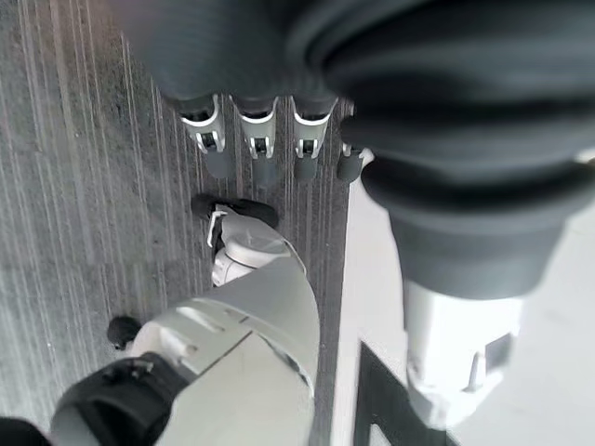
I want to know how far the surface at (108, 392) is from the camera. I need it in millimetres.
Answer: about 120 millimetres
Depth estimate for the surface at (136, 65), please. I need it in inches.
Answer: about 21.1 inches
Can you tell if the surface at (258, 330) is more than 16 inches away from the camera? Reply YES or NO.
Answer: NO
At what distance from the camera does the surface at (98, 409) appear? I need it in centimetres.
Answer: about 11.6 centimetres
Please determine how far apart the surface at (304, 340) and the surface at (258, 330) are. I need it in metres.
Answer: about 0.036 metres
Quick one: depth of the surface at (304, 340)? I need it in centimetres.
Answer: about 19.0 centimetres
